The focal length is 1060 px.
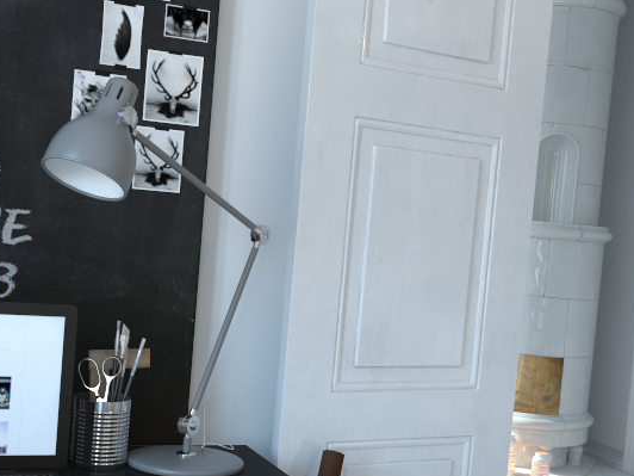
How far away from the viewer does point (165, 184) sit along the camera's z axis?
226 cm

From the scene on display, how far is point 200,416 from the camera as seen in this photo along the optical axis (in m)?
2.37

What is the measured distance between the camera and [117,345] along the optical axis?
6.73 ft

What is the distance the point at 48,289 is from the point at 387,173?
0.78 meters

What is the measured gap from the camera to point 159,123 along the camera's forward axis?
2.24 metres

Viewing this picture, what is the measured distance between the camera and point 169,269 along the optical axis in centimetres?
227

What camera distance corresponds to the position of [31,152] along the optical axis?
215 cm

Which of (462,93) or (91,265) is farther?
(462,93)

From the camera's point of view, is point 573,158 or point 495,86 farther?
point 573,158

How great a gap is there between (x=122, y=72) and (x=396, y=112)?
60 cm

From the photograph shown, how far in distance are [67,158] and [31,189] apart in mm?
485

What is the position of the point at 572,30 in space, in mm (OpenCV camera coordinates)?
(1357, -1098, 5651)

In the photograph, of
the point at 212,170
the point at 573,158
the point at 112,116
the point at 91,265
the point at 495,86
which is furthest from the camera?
the point at 573,158

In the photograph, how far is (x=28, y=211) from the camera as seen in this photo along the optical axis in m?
2.15

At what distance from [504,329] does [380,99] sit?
66 centimetres

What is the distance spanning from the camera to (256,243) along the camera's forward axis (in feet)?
7.24

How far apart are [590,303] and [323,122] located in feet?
12.5

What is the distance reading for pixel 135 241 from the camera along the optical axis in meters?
2.24

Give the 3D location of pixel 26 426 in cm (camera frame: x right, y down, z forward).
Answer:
(-51, 33, 185)

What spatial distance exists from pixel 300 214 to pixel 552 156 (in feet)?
12.4

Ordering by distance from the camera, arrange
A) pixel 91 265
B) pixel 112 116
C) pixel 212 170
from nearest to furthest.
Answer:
1. pixel 112 116
2. pixel 91 265
3. pixel 212 170

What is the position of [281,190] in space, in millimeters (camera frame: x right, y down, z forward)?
(-80, -108, 2418)

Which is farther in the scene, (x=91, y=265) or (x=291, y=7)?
(x=291, y=7)
